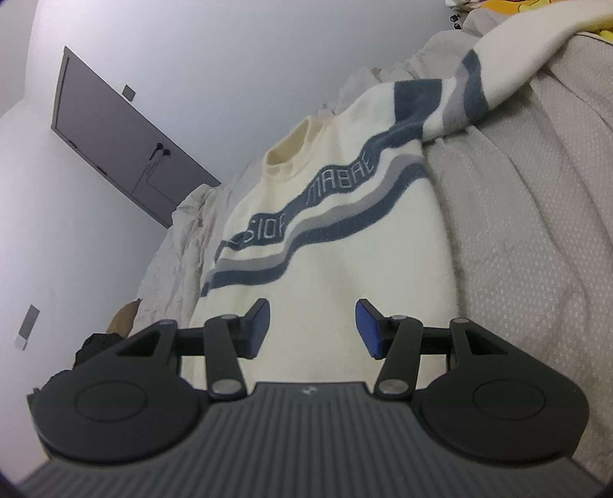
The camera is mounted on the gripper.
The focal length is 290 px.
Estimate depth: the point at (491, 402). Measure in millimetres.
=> Approx. 46 millimetres.
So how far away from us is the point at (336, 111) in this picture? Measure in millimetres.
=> Approx. 607 millimetres.
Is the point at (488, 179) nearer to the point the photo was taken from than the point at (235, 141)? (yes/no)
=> Yes.
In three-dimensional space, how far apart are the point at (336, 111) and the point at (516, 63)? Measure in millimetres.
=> Approx. 432 millimetres.
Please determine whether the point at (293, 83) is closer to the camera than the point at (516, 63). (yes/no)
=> No.
